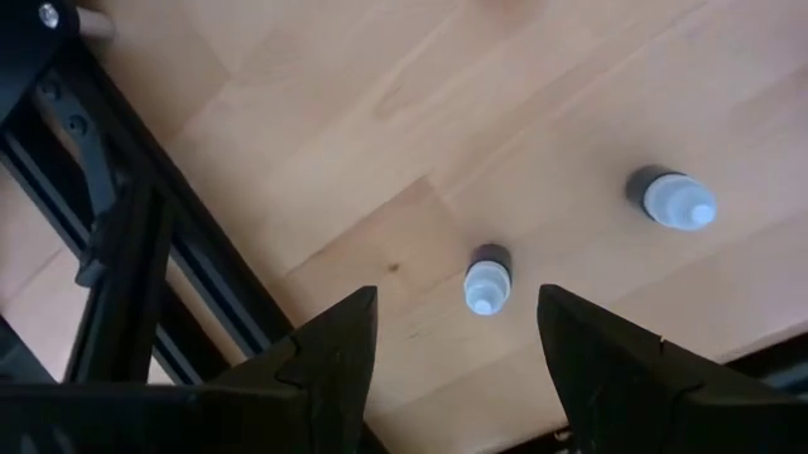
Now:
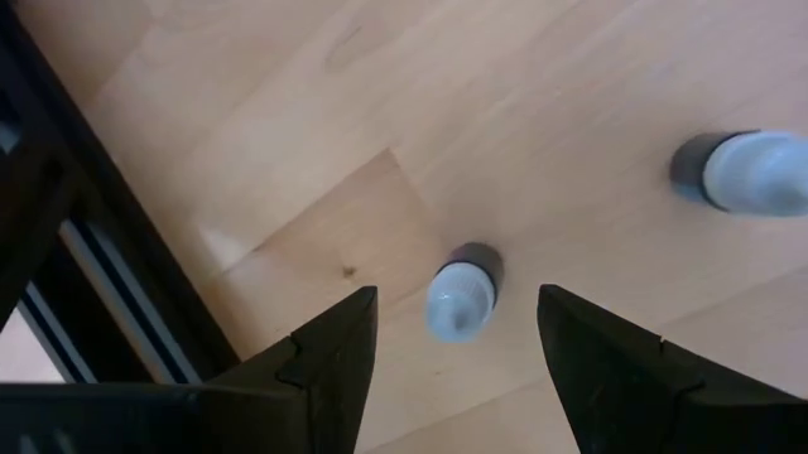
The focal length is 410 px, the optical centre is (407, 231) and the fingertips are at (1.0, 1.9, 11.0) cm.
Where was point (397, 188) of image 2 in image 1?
[431, 204]
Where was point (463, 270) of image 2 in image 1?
[488, 266]
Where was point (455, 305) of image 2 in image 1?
[485, 292]
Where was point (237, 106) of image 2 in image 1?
[302, 145]
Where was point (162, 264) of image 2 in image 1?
[238, 268]
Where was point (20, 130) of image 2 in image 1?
[132, 173]
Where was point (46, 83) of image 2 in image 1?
[138, 129]
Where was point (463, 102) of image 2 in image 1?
[480, 143]
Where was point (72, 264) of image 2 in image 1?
[176, 276]
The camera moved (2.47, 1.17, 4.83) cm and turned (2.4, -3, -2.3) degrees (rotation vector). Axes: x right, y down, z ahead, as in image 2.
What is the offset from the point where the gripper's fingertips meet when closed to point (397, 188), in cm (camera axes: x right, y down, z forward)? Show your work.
In image 1: (431, 204)
Lens distortion: small
Without the rotation = (431, 204) rotated by (-2.4, 3, 2.3) degrees = (453, 223)
Parallax in x = 453 - 397 = 56 px
Pixels from centre = 453 - 407 = 46 px
Depth = (focal length * move right - pixels from centre * move ahead) / parallax = (410 * 2.47 - 46 * 4.83) / 56 = (1012.7 - 222.18) / 56 = 790.52 / 56 = 14.1 cm
Right of the camera = (x - centre x) * depth / focal length = (397 - 407) * 14.1 / 410 = -0.3 cm
Down from the camera = (y - centre y) * depth / focal length = (188 - 231) * 14.1 / 410 = -1.5 cm
Offset = (right, down, depth) - fingertips = (-0.3, -1.5, 14.1) - (1.0, 1.9, 11.0) = (-1.3, -3.4, 3.1) cm
Would the fingertips close on that exact spot? no
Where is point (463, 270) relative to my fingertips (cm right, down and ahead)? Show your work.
In image 1: (488, 266)
Lens distortion: small
Without the rotation = (488, 266) rotated by (-2.4, 3, 2.3) degrees = (509, 288)
Parallax in x = 509 - 463 = 46 px
Pixels from centre = 509 - 407 = 102 px
Depth = (focal length * move right - pixels from centre * move ahead) / parallax = (410 * 2.47 - 102 * 4.83) / 46 = (1012.7 - 492.66) / 46 = 520.04 / 46 = 11.3 cm
Right of the camera = (x - centre x) * depth / focal length = (463 - 407) * 11.3 / 410 = 1.5 cm
Down from the camera = (y - centre y) * depth / focal length = (270 - 231) * 11.3 / 410 = 1.1 cm
Offset = (right, down, depth) - fingertips = (1.5, 1.1, 11.3) - (1.0, 1.9, 11.0) = (0.5, -0.8, 0.3) cm
Would the fingertips close on that exact spot? maybe
